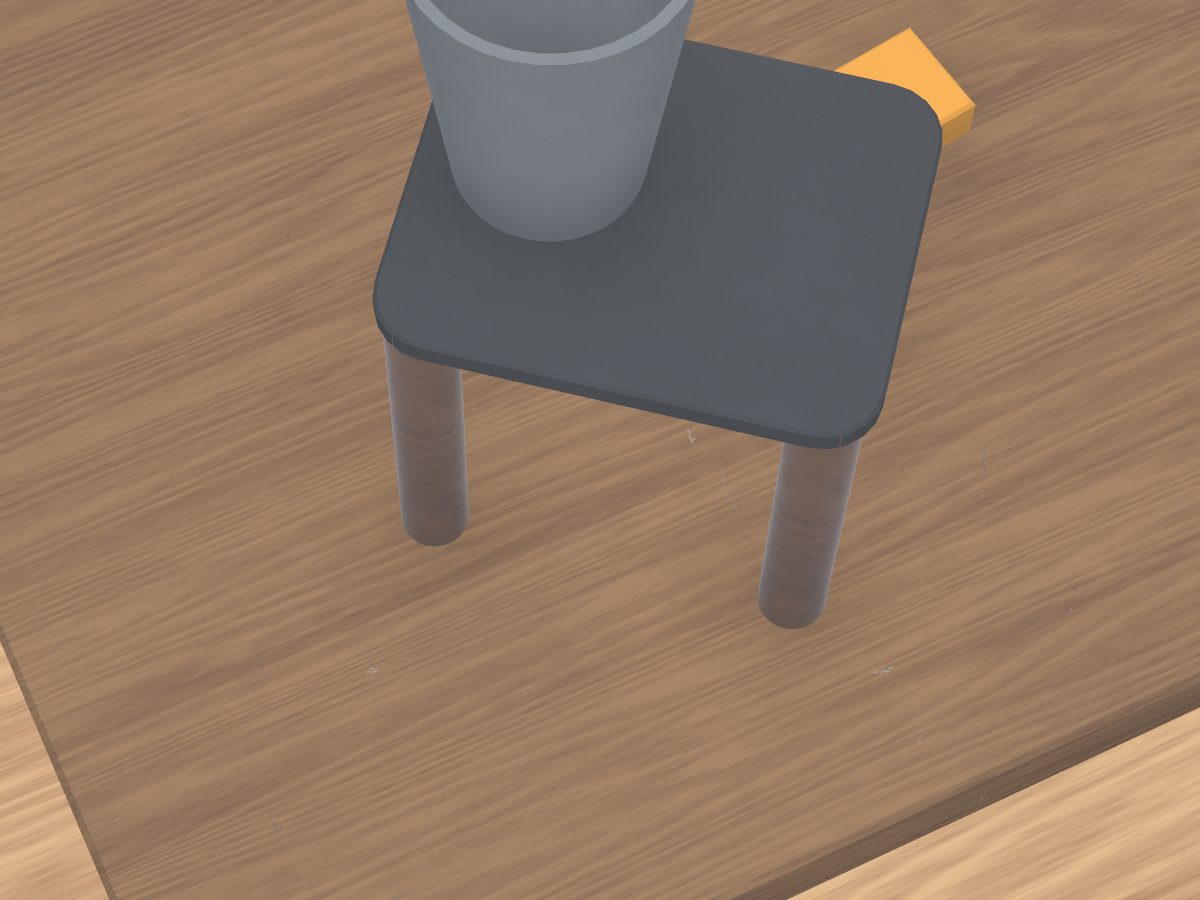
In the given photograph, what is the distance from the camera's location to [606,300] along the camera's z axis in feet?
2.31

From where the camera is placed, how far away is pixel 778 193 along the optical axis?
2.359 feet

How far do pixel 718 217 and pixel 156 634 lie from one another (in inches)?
7.79

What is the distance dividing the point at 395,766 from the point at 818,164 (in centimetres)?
19.5

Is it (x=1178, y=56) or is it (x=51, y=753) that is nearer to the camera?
(x=51, y=753)

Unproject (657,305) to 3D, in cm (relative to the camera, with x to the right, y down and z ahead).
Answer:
(1.4, -3.5, 70.5)

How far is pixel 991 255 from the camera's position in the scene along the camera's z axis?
0.85 meters

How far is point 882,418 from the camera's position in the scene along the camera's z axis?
82.6 cm

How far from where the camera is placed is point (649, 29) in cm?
62.9

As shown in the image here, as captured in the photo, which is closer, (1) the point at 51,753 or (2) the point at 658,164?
(2) the point at 658,164

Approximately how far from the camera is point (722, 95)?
731 millimetres

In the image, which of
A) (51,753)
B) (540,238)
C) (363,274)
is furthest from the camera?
(363,274)

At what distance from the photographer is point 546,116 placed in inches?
25.50

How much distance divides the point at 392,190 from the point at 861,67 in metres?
0.14

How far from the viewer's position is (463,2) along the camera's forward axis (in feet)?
2.27

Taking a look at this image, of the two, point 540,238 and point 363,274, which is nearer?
point 540,238

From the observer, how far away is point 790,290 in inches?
27.85

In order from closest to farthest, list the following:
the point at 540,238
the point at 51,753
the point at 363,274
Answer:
the point at 540,238
the point at 51,753
the point at 363,274

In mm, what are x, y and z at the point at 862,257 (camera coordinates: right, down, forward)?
(63, -46, 712)

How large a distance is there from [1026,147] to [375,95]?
0.631 feet

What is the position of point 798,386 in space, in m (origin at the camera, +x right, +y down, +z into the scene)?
(0.047, -0.015, 0.696)

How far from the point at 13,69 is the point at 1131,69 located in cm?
33.2

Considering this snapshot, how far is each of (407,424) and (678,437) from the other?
0.351ft
